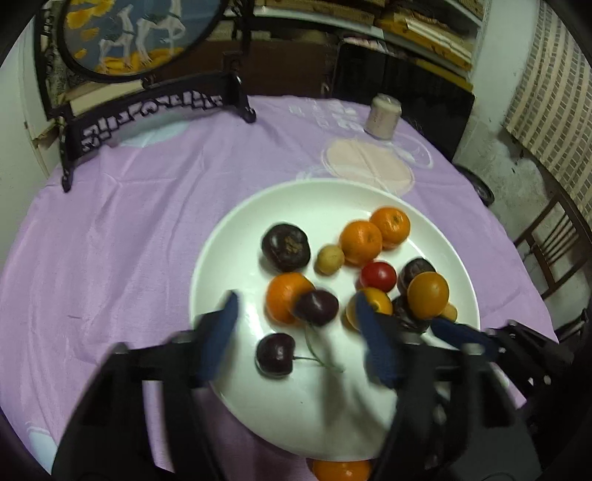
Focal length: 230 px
**So how far away from us is the point at (132, 231) in this picture? (Unit: mm) No need to be exact. Leave out the unit.**
199

**what is distance of the point at (242, 385) to the camera
(Unit: mm) No need to be exact. Leave out the unit.**
122

**Work out how far the point at (354, 427) is from the point at (137, 357). (Unit: mm) No need to be exact. Leave out the unit.**
150

**which one is more distant the point at (354, 427) or the point at (288, 187)**
point at (288, 187)

**How distant is the point at (137, 337) from the point at (380, 134)? (Unit: mm) No need to be exact. Leave out the unit.**
510

**What margin of depth does the point at (137, 337) have over the point at (137, 357)? (Unit: mm) No need to be exact. Leave out the unit.**
75

**What depth does the camera see the point at (380, 134) at? (Unit: mm) No need to be exact. Leave out the unit.**
423

**How far apart are the point at (132, 231) and the point at (288, 187) in real space, point to point? (Unit: mm) No need to be exact. Leave out the unit.**
177

